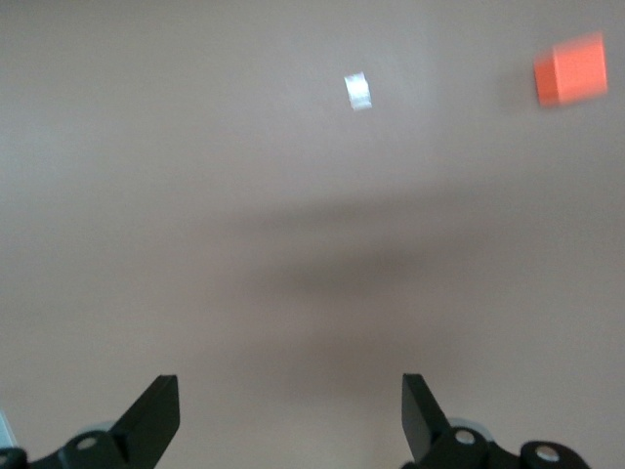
1. As seen in the photo, which lies farther from the camera: the spot at x=599, y=182 or the spot at x=607, y=398?
spot at x=607, y=398
2. Is the spot at x=338, y=90 less than 1000 mm away from where the picture was taken?
Yep.
3. How much distance separates the camera from the spot at x=436, y=48? I need it in millimetres. No need to be exact. Leave out the unit.
453
4. Find the real distance, not the image one, between the spot at x=607, y=398 and the spot at x=118, y=455. I need it in millimetres. No need to be exact. Leave out the unit.
674
